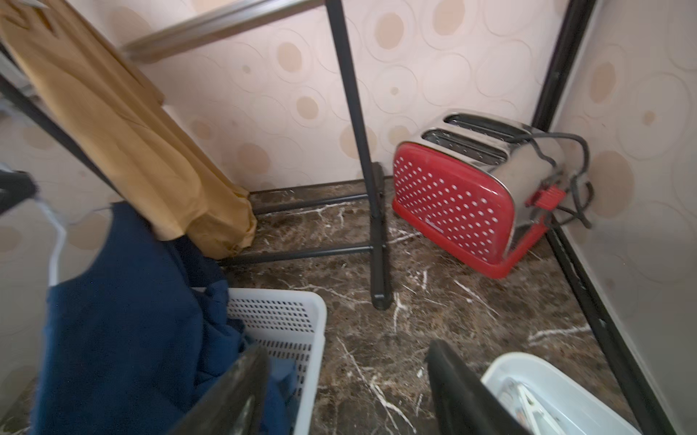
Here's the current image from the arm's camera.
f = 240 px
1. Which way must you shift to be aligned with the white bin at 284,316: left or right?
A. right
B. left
B. left
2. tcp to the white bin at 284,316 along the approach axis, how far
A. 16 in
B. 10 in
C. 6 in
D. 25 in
B. 10 in
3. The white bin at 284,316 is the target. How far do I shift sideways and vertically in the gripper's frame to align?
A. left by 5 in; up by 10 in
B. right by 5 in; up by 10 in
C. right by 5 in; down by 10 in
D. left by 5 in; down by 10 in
D. left by 5 in; down by 10 in
